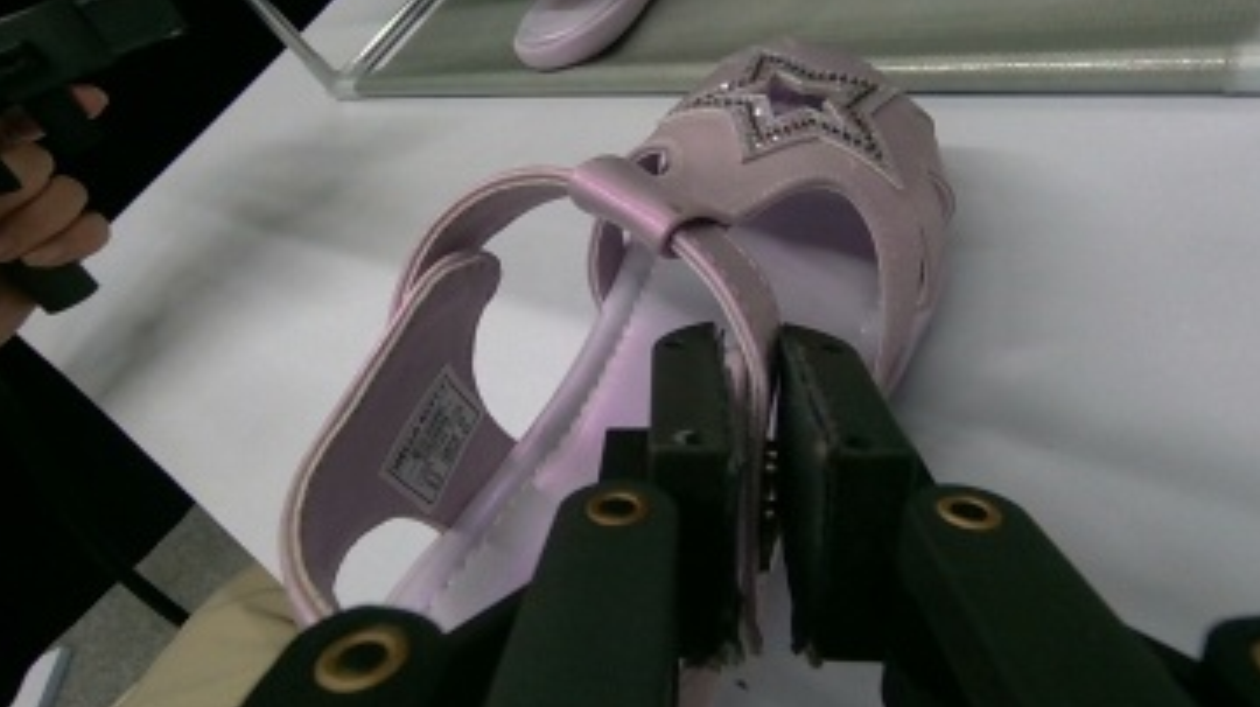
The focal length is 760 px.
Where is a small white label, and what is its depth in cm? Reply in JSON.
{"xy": [421, 463], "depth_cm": 13.4}
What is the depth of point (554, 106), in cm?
32.7
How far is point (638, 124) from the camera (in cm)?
28.6
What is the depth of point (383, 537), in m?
0.226
